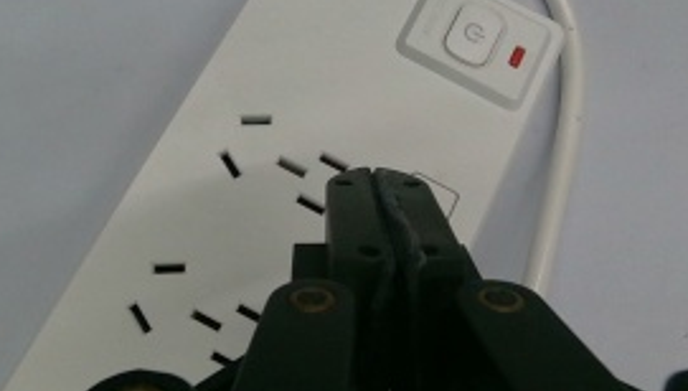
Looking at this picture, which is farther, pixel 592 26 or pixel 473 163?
pixel 592 26

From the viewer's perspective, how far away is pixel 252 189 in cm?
14.0

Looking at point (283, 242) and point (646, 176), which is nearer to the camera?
point (283, 242)

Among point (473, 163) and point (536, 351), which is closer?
point (536, 351)

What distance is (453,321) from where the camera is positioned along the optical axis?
7.6cm

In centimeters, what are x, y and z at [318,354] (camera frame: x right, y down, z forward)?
(-0.3, 1.8, 6.3)

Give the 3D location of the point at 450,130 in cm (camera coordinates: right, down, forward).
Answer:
(2.9, -1.7, 15.0)

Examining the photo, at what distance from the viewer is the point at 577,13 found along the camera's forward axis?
191mm

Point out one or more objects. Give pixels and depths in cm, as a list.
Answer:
- strip (217, 212): 13.8 cm
- switch (470, 34): 15.5 cm

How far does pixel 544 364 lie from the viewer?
0.205 feet

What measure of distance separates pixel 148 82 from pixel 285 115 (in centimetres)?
5.2

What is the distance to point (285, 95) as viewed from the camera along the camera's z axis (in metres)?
0.147

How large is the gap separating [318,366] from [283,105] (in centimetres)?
9.7

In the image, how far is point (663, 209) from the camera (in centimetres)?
17.8

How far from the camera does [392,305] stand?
0.266ft

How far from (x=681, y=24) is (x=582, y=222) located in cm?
8.3

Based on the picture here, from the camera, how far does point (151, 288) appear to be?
132 mm

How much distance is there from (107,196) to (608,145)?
158mm
